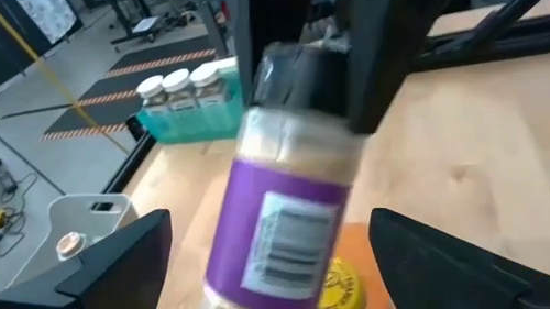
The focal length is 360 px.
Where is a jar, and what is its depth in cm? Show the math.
Position in the image: (178, 86)
Endpoints: (173, 72), (185, 110)
Size in pixels = √((185 - 173)² + (110 - 72)²) = 40 px
Actual size ≈ 6.3 cm
Distance from the camera = focal length × actual size / size in pixels = 360 × 6.3 / 40 = 56.7 cm
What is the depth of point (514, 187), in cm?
34.3
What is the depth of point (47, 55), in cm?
529.7
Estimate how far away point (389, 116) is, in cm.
48.5
